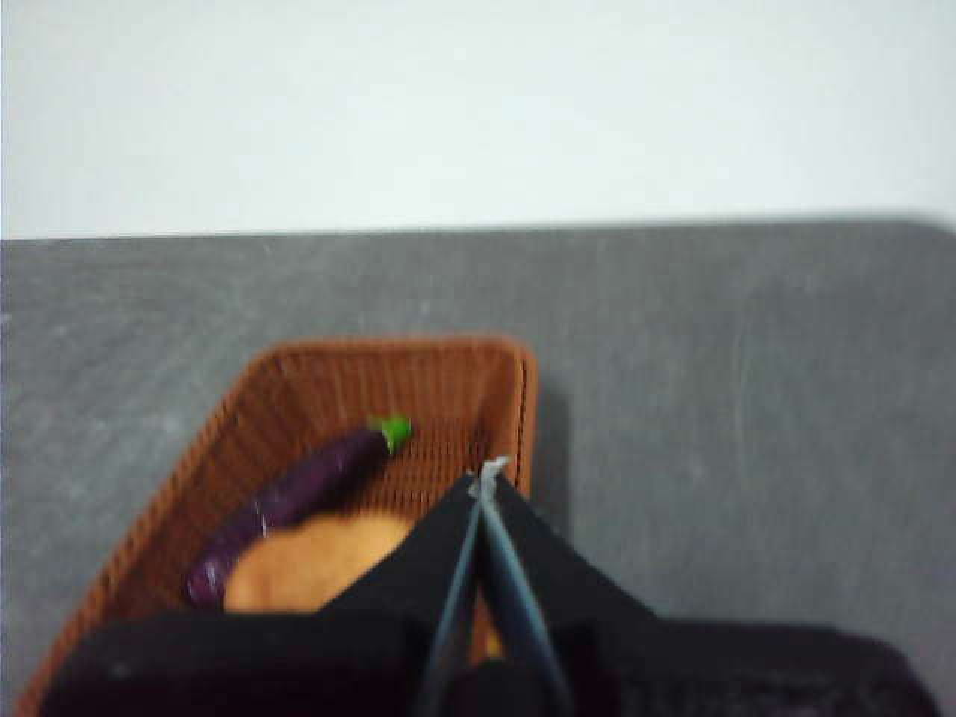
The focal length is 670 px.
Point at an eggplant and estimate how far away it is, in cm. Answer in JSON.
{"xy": [292, 501], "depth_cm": 35.7}
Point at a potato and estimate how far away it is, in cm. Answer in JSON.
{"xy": [306, 571], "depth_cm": 29.9}
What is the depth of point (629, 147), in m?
0.72
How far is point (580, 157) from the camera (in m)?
0.73
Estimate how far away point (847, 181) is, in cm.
71.7
